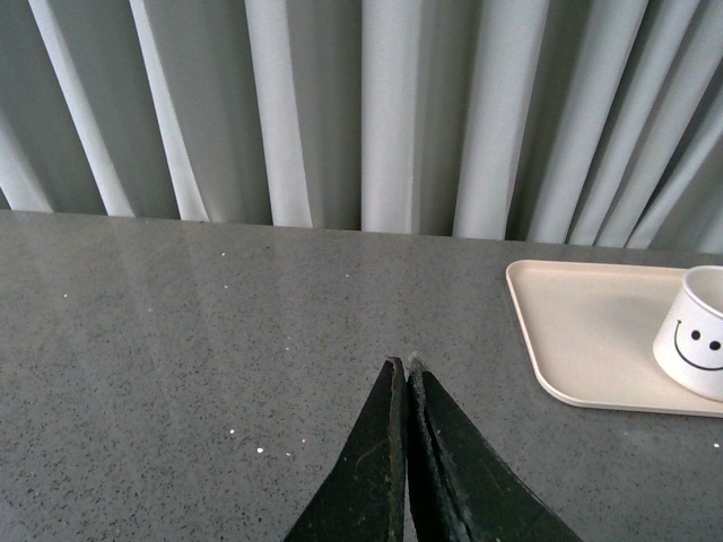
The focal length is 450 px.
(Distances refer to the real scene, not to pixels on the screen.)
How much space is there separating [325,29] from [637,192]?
16.73 inches

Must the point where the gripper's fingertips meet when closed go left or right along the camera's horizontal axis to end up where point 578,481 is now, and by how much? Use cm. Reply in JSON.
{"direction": "right", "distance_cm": 14.8}

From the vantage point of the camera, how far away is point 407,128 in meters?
0.540

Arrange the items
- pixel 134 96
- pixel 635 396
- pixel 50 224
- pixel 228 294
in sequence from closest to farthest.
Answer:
pixel 635 396 → pixel 228 294 → pixel 134 96 → pixel 50 224

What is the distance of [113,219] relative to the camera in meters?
0.674

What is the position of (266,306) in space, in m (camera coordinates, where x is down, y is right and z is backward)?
(0.031, -0.103, -0.493)

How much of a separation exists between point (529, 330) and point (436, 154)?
0.853ft

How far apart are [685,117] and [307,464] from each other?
532 mm

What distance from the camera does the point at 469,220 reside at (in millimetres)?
625

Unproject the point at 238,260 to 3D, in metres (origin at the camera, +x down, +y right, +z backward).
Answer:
(-0.022, -0.155, -0.575)

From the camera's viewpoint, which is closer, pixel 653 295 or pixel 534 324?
pixel 534 324

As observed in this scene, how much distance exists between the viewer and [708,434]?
0.355m

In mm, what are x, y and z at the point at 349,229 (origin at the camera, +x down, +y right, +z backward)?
(-72, -16, -679)

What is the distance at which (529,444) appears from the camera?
0.346 meters

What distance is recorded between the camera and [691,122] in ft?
1.691

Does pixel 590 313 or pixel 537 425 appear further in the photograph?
pixel 590 313

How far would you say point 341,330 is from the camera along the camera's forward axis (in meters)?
0.458

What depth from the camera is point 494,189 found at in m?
0.584

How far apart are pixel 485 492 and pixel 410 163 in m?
0.538

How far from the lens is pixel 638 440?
34.9 cm

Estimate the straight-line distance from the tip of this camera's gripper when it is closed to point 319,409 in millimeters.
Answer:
289

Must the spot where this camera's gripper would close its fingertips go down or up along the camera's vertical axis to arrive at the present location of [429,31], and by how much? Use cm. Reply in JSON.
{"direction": "up", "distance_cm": 28.6}

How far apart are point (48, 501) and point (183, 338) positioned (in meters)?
0.174

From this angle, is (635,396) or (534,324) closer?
(635,396)

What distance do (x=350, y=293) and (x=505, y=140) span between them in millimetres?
262

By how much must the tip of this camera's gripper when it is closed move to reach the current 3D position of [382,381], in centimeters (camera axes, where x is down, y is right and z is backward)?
(-0.1, -0.5, 1.2)

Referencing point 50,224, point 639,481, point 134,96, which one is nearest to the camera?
point 639,481
